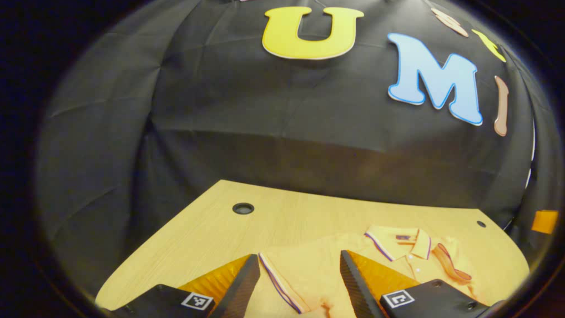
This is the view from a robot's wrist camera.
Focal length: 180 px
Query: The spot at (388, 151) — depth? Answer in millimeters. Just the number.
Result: 459
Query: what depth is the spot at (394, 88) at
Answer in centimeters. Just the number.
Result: 40.5
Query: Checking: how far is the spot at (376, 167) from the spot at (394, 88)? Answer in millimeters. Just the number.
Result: 284
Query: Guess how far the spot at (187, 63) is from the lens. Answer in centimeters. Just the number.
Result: 54.3
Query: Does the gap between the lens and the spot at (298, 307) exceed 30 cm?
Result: No
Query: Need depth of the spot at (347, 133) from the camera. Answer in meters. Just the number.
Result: 0.479
